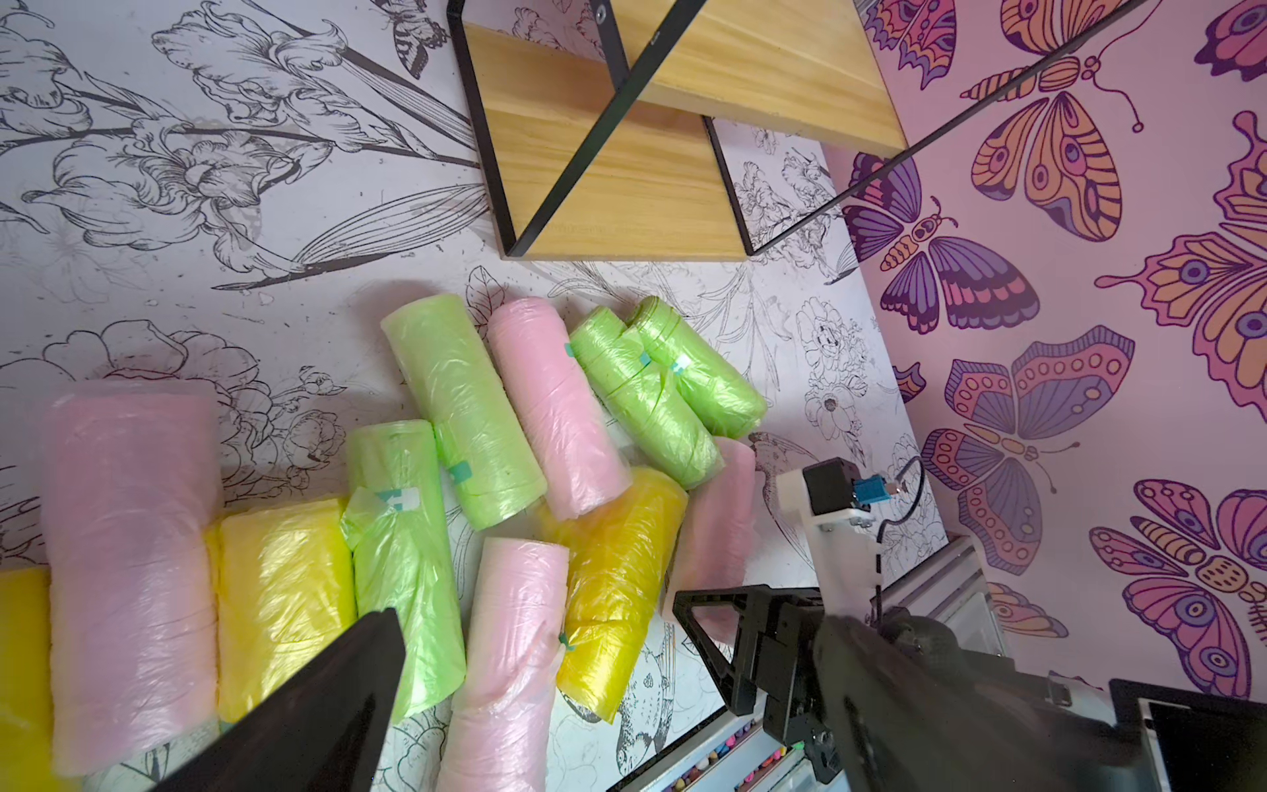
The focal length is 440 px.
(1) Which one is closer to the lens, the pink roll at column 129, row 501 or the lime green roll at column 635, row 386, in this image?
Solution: The pink roll.
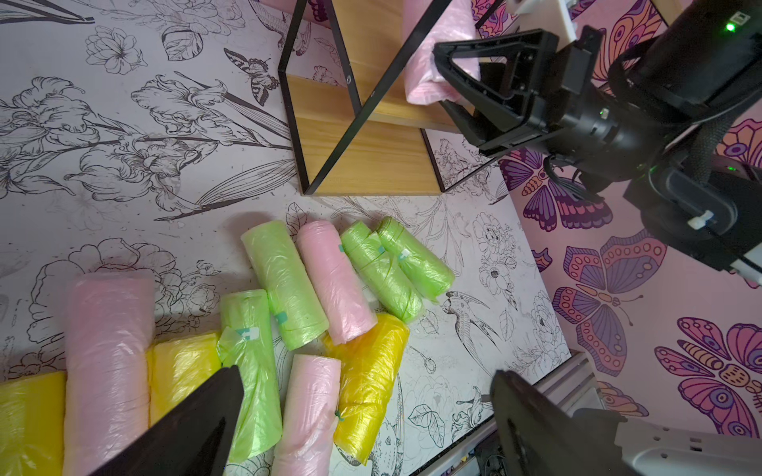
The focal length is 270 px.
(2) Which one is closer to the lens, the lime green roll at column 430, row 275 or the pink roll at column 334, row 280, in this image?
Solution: The pink roll.
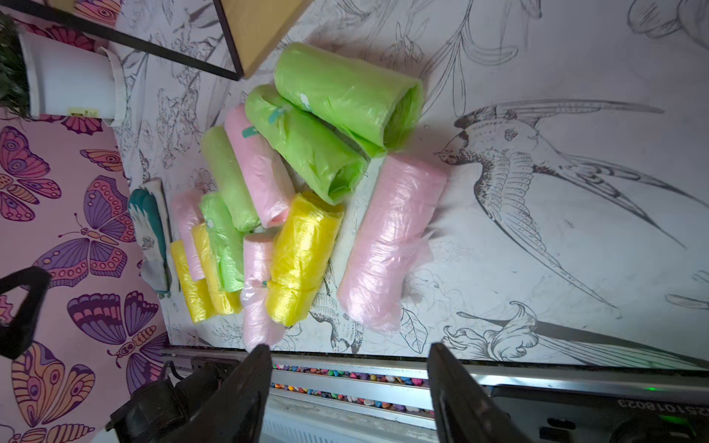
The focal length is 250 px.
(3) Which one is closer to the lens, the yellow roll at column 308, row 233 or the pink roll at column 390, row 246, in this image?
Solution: The pink roll.
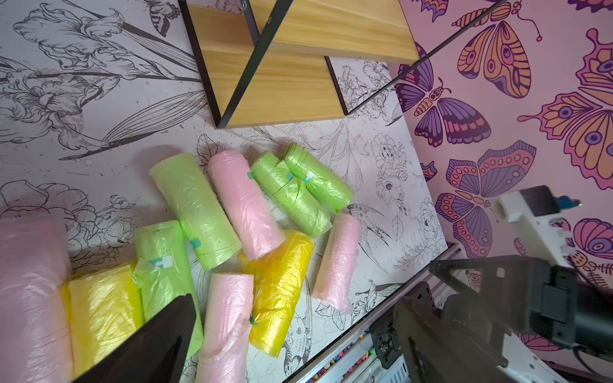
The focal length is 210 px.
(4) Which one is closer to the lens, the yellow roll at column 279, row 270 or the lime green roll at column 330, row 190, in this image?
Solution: The yellow roll.
